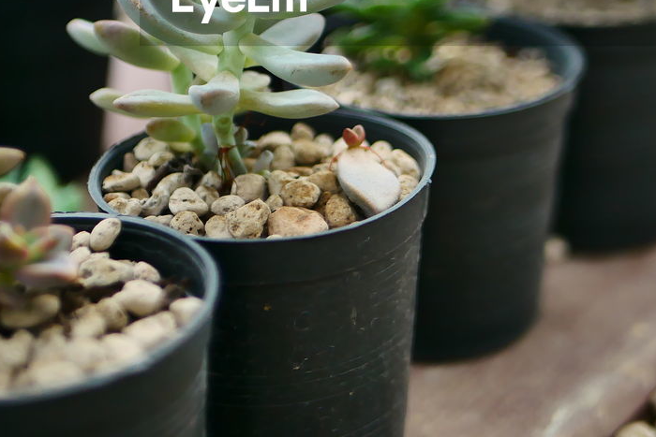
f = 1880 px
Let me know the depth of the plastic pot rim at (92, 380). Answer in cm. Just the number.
33.8
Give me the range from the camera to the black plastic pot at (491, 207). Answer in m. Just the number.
0.460
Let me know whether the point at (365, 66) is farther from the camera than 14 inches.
yes
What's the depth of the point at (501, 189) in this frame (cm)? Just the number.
46.0
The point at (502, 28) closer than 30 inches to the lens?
yes
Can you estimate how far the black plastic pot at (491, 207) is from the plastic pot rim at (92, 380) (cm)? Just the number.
14.8
